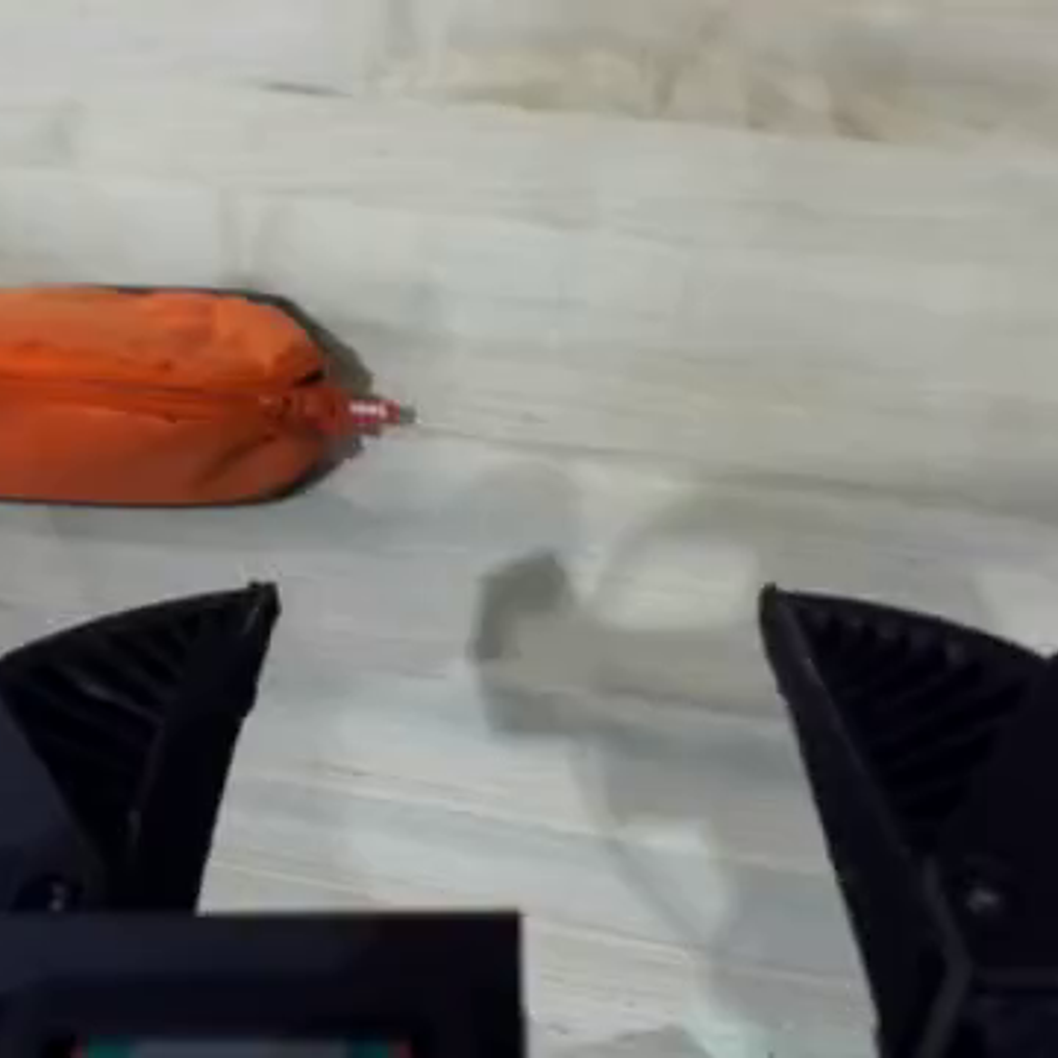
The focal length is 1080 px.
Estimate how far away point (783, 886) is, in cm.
41.6
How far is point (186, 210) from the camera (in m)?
0.447
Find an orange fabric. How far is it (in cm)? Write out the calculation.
Pixel: (66, 395)
Opposite edges: (20, 289), (20, 498)
Apparent span = 498 − 289 = 209 px
True span ≈ 7.8 cm
Depth = focal length × true span / apparent span = 1080 × 7.8 / 209 = 40.3 cm
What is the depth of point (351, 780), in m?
0.438
